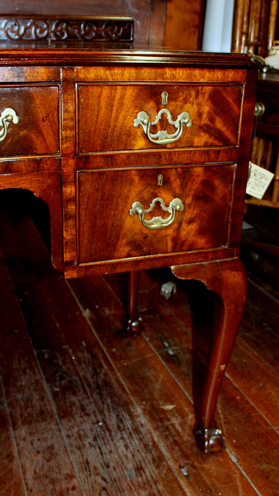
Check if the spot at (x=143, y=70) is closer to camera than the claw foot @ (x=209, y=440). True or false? true
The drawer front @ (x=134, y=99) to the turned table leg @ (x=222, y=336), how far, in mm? 506
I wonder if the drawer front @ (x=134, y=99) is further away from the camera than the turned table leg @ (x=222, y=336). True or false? false
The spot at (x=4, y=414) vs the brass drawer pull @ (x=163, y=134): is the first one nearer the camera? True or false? false
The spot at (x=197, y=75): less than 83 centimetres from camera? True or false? false
